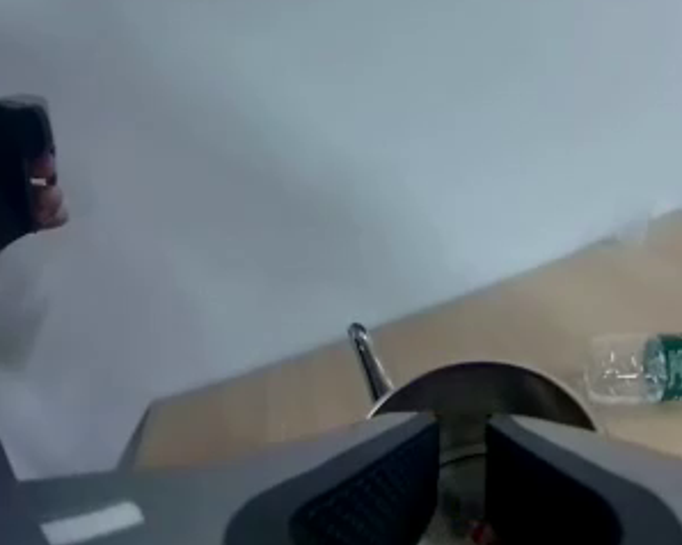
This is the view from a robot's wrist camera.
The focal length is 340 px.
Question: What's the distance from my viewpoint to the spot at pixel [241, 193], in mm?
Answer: 375 millimeters or so.

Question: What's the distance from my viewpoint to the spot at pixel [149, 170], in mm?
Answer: 351 millimeters or so.

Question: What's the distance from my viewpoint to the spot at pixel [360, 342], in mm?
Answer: 199 millimeters or so.

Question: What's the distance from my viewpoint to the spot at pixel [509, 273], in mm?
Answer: 471 millimeters or so.

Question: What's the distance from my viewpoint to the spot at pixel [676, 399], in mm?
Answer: 196 millimeters or so.

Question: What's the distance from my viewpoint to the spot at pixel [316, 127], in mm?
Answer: 356 millimeters or so.

